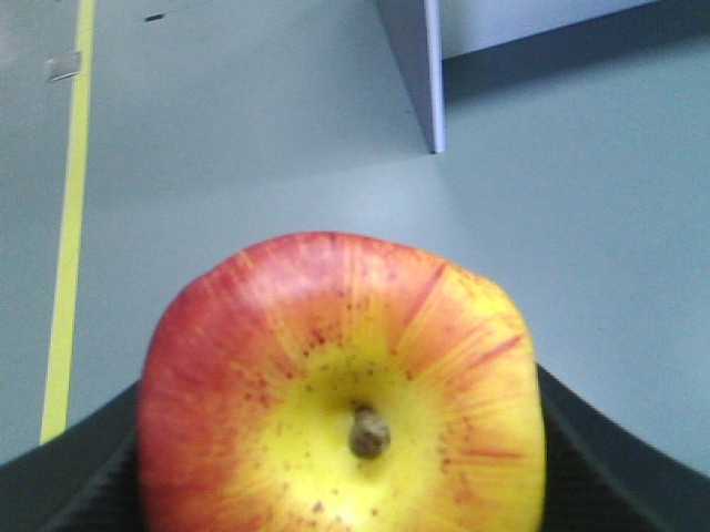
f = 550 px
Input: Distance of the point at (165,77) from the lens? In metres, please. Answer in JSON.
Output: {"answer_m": 1.72}
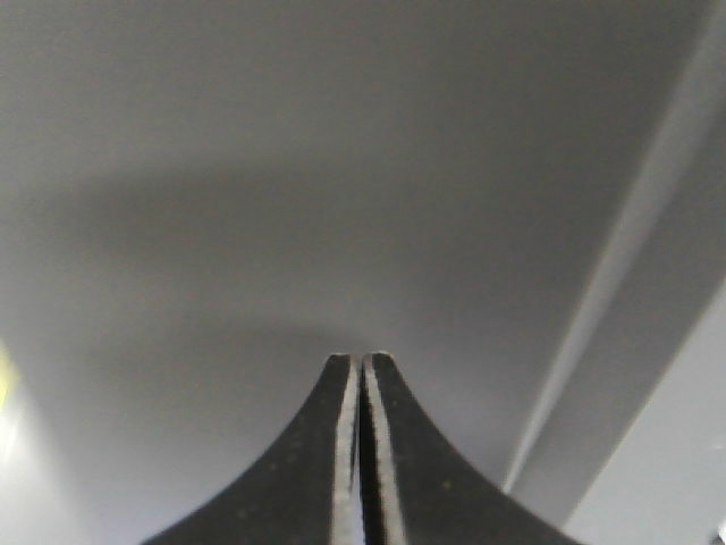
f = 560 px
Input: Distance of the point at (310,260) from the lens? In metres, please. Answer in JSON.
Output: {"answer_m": 0.12}
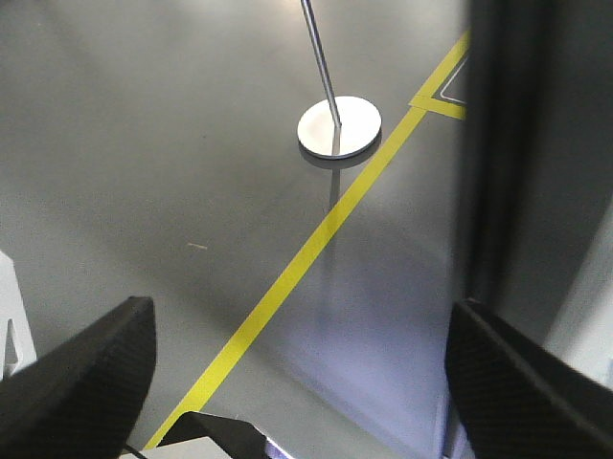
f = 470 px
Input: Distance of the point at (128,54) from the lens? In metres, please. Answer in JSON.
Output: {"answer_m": 2.08}
